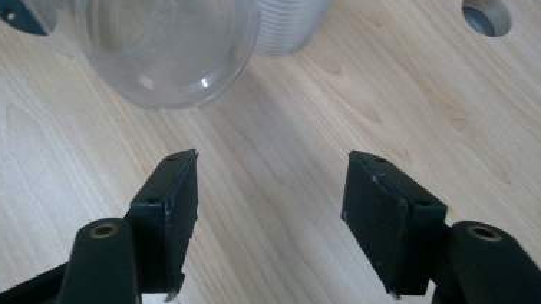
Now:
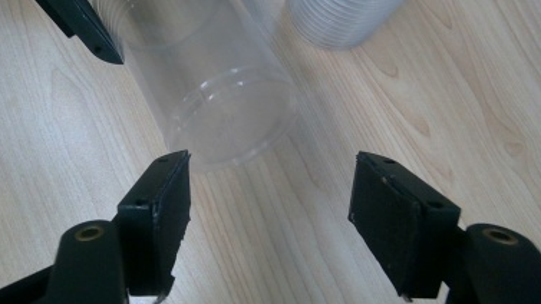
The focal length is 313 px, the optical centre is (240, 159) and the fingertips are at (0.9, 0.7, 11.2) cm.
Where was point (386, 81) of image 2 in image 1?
[331, 77]
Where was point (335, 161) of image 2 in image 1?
[295, 157]
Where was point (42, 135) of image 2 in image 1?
out of view
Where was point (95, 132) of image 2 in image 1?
[54, 160]
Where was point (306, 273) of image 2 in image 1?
[284, 271]
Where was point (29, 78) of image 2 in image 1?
out of view
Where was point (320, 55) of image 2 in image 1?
[266, 62]
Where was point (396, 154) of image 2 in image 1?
[353, 142]
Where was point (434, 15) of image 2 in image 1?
[363, 16]
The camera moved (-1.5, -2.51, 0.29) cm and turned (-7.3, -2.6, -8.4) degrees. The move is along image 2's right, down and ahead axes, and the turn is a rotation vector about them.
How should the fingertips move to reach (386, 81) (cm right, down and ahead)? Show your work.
Match in image 1: (331, 77)
Lens distortion: small
Without the rotation = (331, 77) rotated by (7.3, 2.6, 8.4) degrees = (365, 48)
Shift in y = 48 - 81 = -33 px
Pixels from centre = 48 - 159 = -111 px
Depth = (focal length * move down - pixels from centre * move ahead) / shift = (313 * (-2.51) - (-111) * 0.29) / (-33) = (-785.63 - (-32.19)) / (-33) = -753.44 / (-33) = 22.8 cm
Right of the camera = (x - centre x) * depth / focal length = (386 - 240) * 22.8 / 313 = 10.6 cm
Down from the camera = (y - centre y) * depth / focal length = (81 - 159) * 22.8 / 313 = -5.7 cm
Offset = (right, down, depth) - fingertips = (10.6, -5.7, 22.8) - (0.9, 0.7, 11.2) = (9.7, -6.4, 11.6) cm
Would closing now pinch that exact spot? no
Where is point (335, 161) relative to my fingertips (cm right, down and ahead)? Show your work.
Match in image 1: (295, 157)
Lens distortion: small
Without the rotation = (295, 157) rotated by (7.3, 2.6, 8.4) degrees = (313, 126)
Shift in y = 126 - 161 = -35 px
Pixels from centre = 126 - 159 = -33 px
Depth = (focal length * move down - pixels from centre * move ahead) / shift = (313 * (-2.51) - (-33) * 0.29) / (-35) = (-785.63 - (-9.57)) / (-35) = -776.06 / (-35) = 22.2 cm
Right of the camera = (x - centre x) * depth / focal length = (335 - 240) * 22.2 / 313 = 6.7 cm
Down from the camera = (y - centre y) * depth / focal length = (161 - 159) * 22.2 / 313 = 0.1 cm
Offset = (right, down, depth) - fingertips = (6.7, 0.1, 22.2) - (0.9, 0.7, 11.2) = (5.8, -0.6, 11.0) cm
Would closing now pinch that exact spot? no
